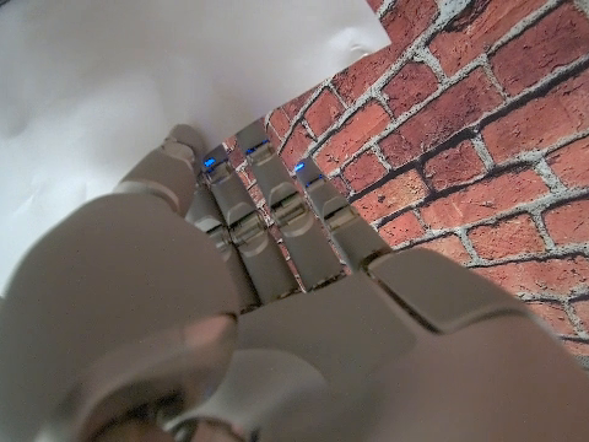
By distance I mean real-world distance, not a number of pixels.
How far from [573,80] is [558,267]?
23.6 cm

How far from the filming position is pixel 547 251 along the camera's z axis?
0.421 meters

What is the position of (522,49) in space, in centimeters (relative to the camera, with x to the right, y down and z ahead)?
(26.5, -18.4, 34.5)

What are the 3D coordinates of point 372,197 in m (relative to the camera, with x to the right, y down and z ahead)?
(0.163, -0.046, 0.593)

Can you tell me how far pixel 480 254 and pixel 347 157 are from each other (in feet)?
0.946

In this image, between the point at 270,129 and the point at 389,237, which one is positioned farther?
the point at 270,129

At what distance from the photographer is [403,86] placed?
45.6cm

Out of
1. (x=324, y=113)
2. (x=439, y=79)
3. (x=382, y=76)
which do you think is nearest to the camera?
(x=439, y=79)

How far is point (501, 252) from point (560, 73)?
0.799 feet

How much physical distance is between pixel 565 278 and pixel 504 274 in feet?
0.234

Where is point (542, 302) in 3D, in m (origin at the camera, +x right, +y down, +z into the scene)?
(0.389, 0.119, 0.456)

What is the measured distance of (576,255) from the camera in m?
0.401

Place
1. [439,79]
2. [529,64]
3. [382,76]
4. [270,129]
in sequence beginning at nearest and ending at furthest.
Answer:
[529,64], [439,79], [382,76], [270,129]

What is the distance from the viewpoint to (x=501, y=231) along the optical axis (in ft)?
1.490

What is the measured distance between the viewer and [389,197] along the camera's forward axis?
0.569m

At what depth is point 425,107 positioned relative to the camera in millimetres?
450

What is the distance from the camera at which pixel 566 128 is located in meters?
0.350

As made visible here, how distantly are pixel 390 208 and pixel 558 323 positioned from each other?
0.302 metres

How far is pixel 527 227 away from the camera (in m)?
0.427

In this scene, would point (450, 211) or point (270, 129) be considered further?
point (270, 129)

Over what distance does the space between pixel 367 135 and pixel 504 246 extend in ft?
0.925

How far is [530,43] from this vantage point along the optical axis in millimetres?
338

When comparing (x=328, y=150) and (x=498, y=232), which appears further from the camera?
(x=328, y=150)
